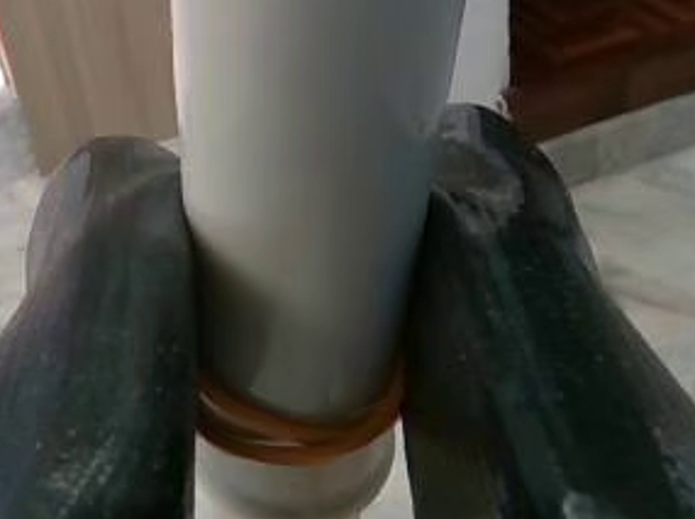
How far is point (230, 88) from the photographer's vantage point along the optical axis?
2.72 inches

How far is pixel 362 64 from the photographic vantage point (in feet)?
0.223

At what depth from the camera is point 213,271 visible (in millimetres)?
81

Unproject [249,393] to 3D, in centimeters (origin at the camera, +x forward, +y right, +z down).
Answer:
(8.7, -0.8, 1.1)

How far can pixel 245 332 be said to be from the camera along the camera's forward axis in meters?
0.083

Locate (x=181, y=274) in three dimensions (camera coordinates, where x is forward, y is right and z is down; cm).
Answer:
(7.4, -1.2, 0.1)

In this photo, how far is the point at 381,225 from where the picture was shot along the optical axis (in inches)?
3.04

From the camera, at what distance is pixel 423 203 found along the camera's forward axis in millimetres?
82

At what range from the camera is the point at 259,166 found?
7.2 centimetres

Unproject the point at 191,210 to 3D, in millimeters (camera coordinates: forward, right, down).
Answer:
(80, -13, -4)

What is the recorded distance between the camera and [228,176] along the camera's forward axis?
0.243 ft

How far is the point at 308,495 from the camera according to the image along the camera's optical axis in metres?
0.100
